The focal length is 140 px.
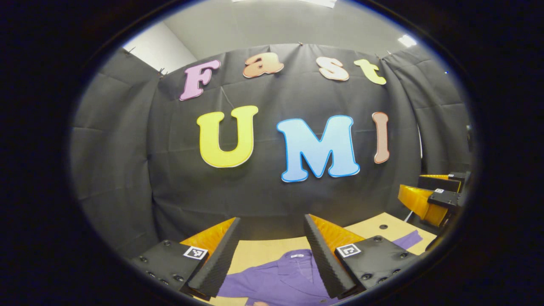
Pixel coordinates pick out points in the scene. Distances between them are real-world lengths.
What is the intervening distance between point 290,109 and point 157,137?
1253 millimetres

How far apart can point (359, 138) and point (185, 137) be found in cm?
135.8

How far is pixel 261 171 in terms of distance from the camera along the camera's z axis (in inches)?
34.18

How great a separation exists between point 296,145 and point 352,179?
1.617 feet

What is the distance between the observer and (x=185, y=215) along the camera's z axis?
3.103 ft

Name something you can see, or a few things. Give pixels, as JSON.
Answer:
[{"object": "pale tan wooden tabletop", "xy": [384, 229]}, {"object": "spread cloth garment", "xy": [282, 278]}]

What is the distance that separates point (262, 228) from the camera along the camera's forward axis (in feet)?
2.807

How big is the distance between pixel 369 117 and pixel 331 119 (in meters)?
0.390

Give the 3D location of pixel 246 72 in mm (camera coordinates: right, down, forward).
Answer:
(-209, -801, 929)

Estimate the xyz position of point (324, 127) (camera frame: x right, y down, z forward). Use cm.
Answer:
(35.2, -21.3, 83.1)

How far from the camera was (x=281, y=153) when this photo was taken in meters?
0.865

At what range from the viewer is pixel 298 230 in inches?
33.11

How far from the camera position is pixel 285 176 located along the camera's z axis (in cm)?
81.6

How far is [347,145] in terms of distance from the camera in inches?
31.88

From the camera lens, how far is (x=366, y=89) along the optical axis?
0.854 metres
